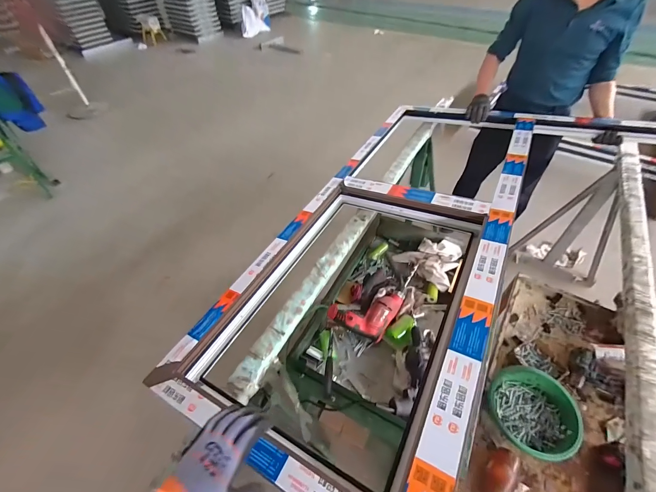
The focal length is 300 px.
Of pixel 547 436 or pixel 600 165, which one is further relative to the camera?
pixel 600 165

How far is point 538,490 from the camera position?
2.548 ft

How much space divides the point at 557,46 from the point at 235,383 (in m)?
1.808

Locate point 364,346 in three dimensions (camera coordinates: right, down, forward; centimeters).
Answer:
(11.6, 31.8, 94.8)

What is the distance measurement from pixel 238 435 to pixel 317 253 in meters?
0.684

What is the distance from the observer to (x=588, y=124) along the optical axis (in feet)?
4.225

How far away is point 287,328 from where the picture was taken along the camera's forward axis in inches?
32.55

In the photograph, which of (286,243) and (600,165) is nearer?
(286,243)

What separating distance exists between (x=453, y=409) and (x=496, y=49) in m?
1.701

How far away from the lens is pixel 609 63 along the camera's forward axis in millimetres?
1291

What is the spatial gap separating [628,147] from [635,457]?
135.7cm

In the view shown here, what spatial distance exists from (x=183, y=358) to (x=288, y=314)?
0.279 metres

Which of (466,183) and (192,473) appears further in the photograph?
(466,183)

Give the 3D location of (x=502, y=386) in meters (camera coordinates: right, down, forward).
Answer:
(0.533, 0.430, 0.912)

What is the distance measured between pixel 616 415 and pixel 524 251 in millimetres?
1388

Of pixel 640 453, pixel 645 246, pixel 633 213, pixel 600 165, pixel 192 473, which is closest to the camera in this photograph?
pixel 192 473

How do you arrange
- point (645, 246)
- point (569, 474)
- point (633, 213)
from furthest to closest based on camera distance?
point (633, 213), point (645, 246), point (569, 474)

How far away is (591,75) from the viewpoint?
1.349 m

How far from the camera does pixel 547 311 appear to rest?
1115mm

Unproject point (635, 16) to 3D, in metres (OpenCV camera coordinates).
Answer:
(1.198, -0.896, 1.166)

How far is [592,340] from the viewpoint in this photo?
1045 millimetres

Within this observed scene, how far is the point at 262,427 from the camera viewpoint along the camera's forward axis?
445 millimetres

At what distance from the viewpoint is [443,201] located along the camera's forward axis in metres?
0.999
